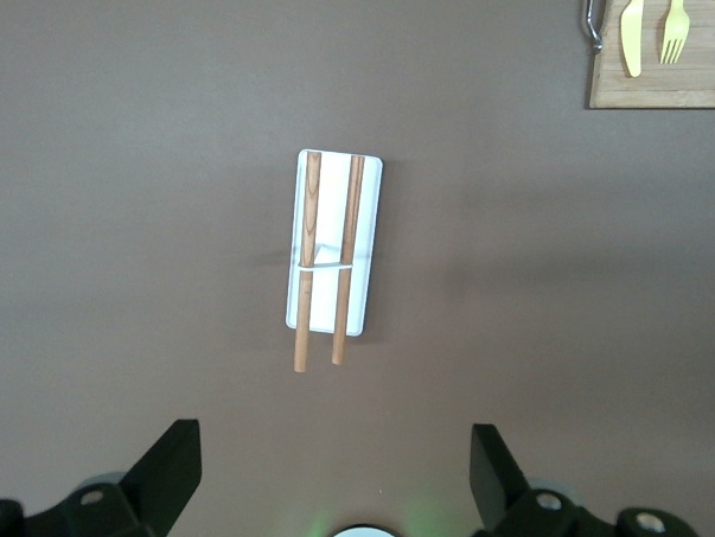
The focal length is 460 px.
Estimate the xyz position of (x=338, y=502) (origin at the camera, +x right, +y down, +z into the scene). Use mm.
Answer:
(-29, 362, 704)

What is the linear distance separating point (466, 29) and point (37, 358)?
735 mm

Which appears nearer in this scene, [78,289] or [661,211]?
[661,211]

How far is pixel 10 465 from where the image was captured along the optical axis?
28.13 inches

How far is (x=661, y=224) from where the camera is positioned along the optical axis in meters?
0.58

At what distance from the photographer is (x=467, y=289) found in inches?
24.20

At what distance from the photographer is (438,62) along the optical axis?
55.0 centimetres

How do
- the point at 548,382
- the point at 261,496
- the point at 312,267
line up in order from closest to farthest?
the point at 312,267
the point at 548,382
the point at 261,496

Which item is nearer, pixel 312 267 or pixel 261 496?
pixel 312 267

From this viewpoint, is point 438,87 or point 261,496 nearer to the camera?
point 438,87

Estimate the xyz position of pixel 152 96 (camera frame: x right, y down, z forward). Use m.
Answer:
(-0.255, -0.214, 0.575)

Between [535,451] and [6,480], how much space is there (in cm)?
81.8

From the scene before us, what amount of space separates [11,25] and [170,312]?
39.5 cm

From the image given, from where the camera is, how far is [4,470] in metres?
0.72

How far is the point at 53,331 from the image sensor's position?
0.66 meters

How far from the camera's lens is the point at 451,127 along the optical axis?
567mm

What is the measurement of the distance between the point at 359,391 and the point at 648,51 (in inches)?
21.99

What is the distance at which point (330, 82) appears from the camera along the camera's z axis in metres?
0.56

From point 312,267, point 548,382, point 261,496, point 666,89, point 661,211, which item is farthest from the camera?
point 261,496

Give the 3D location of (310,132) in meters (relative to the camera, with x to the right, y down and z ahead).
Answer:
(-0.059, -0.170, 0.576)

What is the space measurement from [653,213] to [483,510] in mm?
584

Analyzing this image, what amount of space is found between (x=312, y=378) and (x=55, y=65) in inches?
20.39

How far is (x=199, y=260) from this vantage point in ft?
2.04
